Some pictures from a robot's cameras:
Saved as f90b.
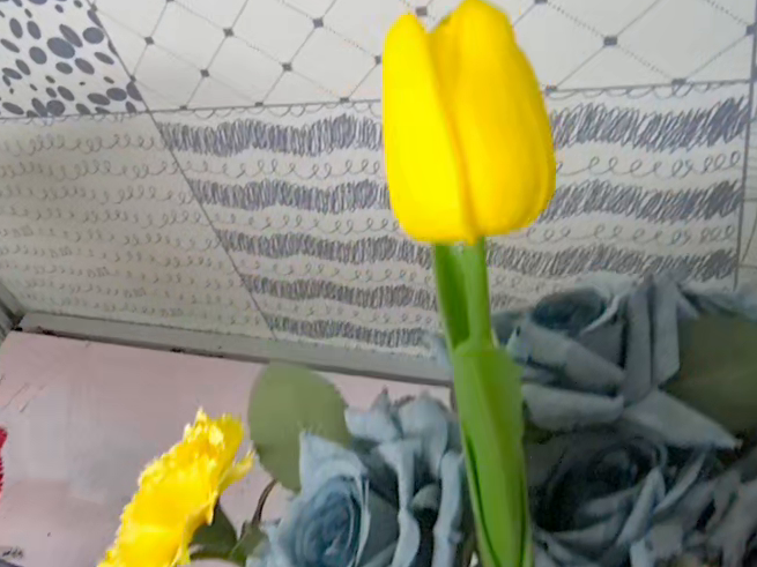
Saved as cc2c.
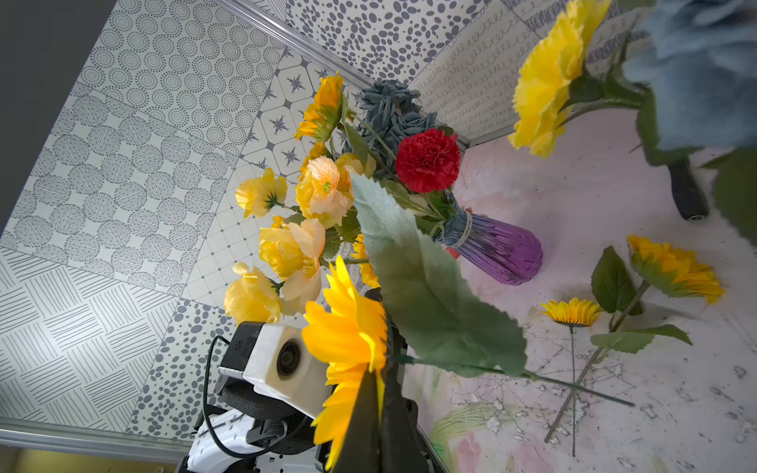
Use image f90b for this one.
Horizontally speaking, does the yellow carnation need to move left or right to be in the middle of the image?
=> right
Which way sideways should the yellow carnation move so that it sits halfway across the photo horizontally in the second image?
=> left
